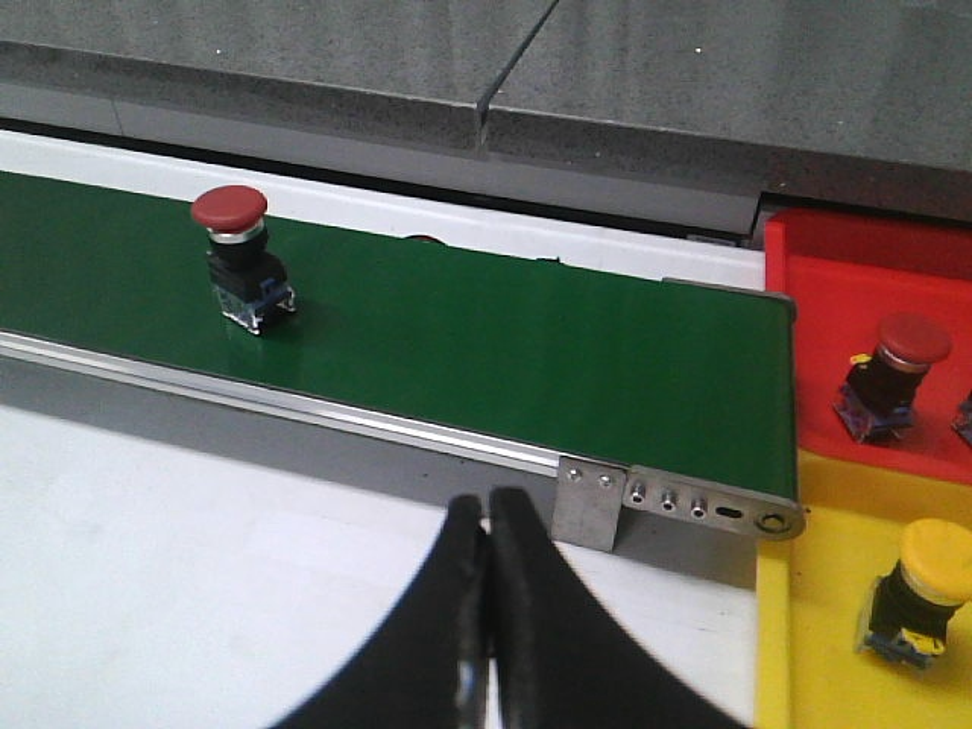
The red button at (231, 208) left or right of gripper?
Left.
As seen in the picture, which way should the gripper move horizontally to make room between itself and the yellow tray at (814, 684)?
Left.
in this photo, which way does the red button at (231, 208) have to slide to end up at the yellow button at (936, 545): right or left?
Right.
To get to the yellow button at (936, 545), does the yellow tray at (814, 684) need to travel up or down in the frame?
Up.
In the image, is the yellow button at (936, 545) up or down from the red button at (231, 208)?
Down.
